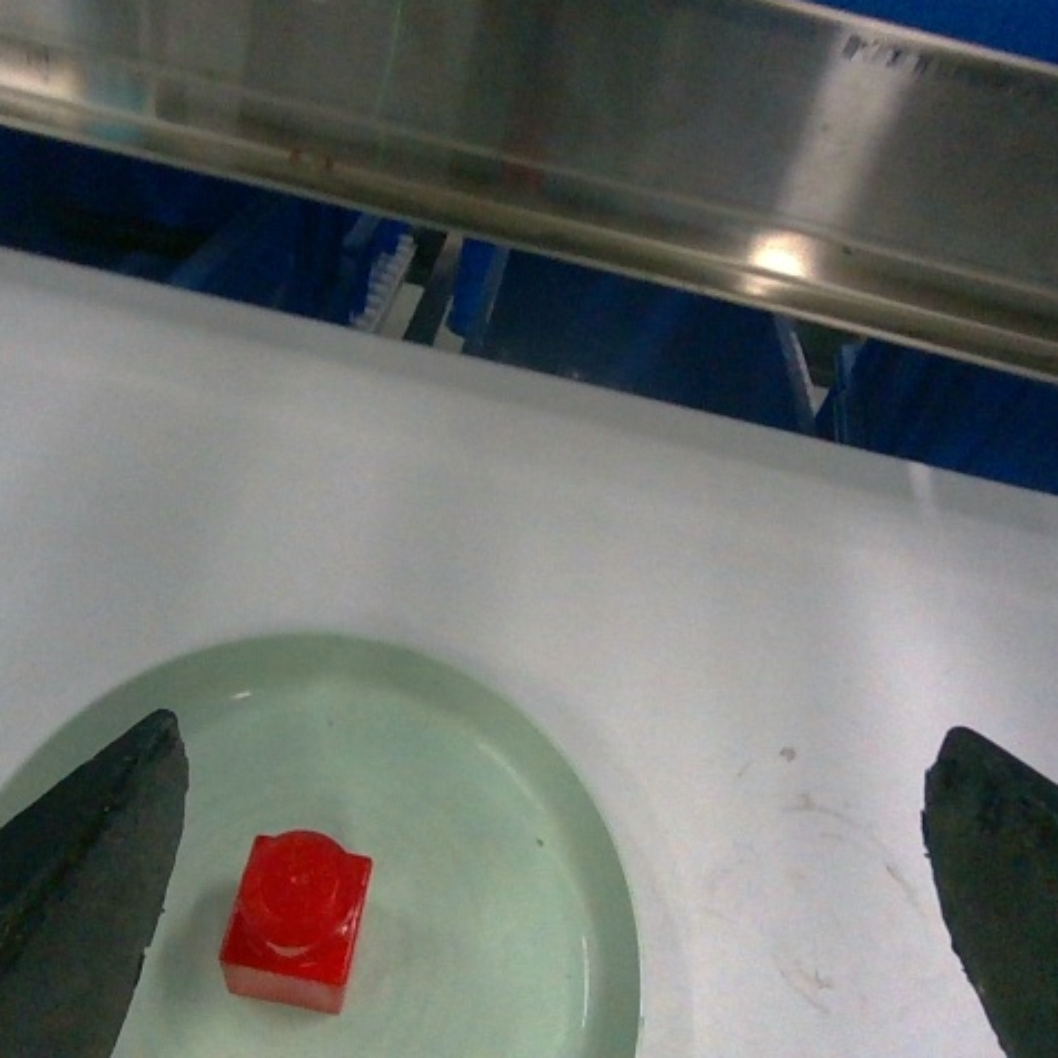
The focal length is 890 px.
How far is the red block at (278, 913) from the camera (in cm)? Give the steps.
Real span ≈ 3.0 cm
Edges: (235, 904), (359, 930)
Span in pixels = √((359 − 235)² + (930 − 904)²) = 127 px
Depth = focal length × real span ÷ span in pixels = 890 × 3.0 ÷ 127 = 21.0 cm
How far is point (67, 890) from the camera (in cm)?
7.4
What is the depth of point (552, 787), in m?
0.278
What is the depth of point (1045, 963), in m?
0.082
